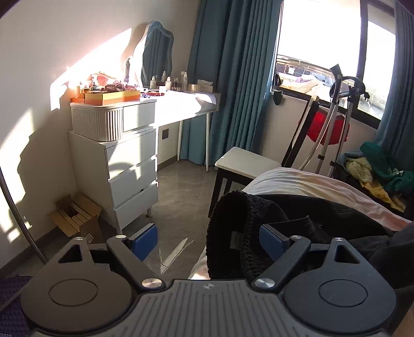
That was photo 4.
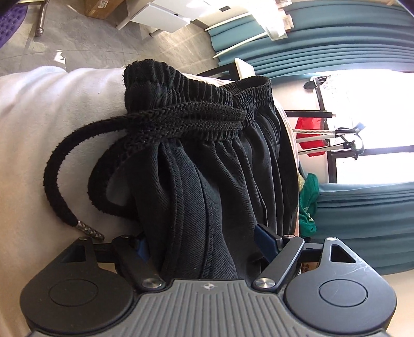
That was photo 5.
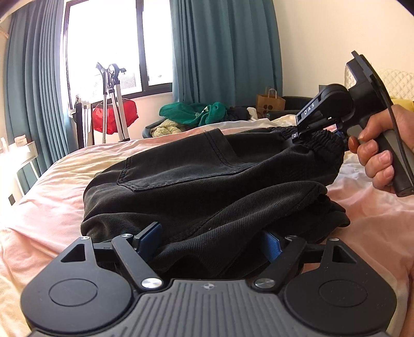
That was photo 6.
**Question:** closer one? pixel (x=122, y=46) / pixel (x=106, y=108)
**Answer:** pixel (x=106, y=108)

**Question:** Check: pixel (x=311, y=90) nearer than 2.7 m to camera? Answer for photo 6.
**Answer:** yes

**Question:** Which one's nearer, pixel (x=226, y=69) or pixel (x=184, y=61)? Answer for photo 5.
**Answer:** pixel (x=226, y=69)

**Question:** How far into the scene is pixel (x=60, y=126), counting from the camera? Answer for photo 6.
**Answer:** about 1.450 m

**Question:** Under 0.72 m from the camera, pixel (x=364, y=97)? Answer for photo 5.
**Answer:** no

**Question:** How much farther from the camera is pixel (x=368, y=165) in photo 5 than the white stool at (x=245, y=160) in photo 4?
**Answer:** 0.290 m

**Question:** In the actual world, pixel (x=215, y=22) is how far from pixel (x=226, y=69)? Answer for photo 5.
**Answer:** about 1.016 m

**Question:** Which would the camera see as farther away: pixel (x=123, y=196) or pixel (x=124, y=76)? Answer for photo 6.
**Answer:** pixel (x=124, y=76)

